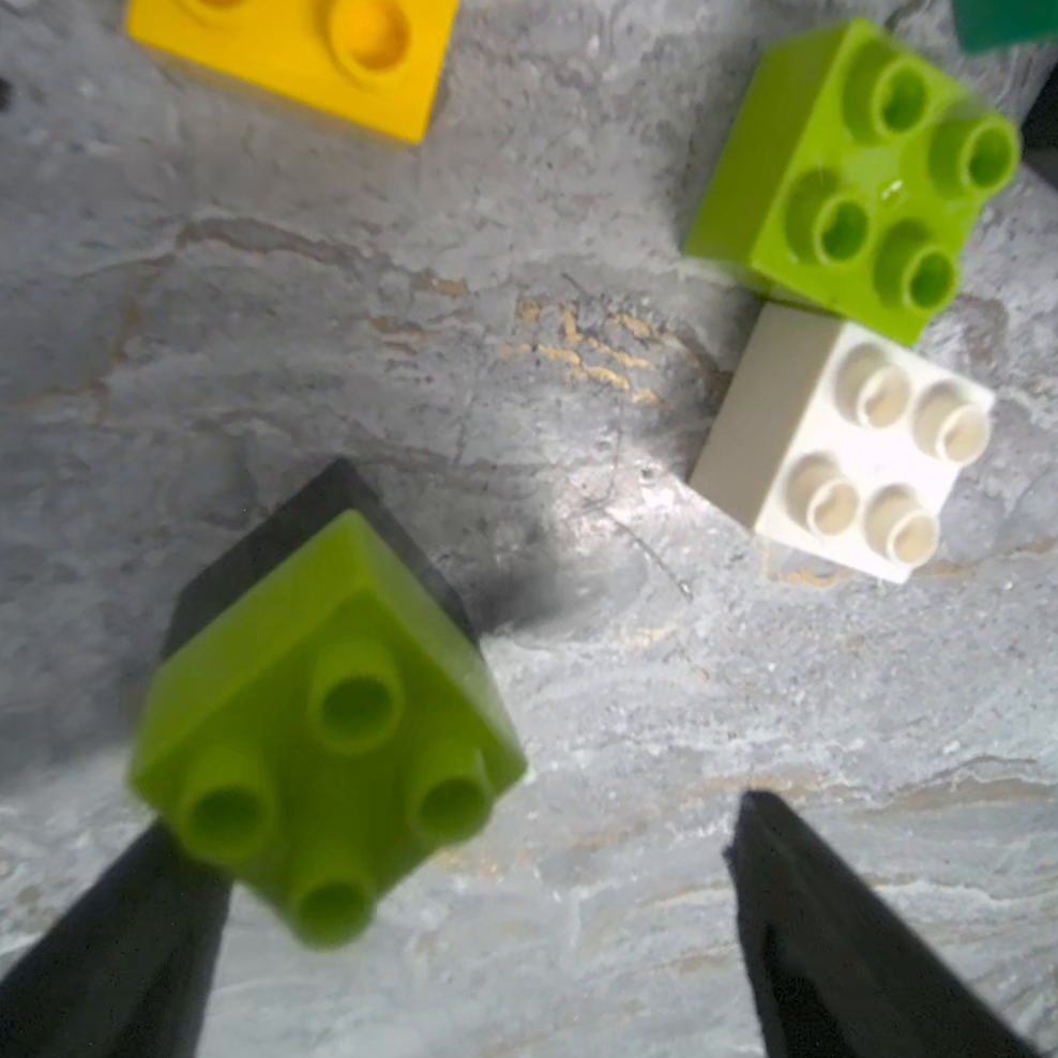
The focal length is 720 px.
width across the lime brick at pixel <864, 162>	0.036 m.
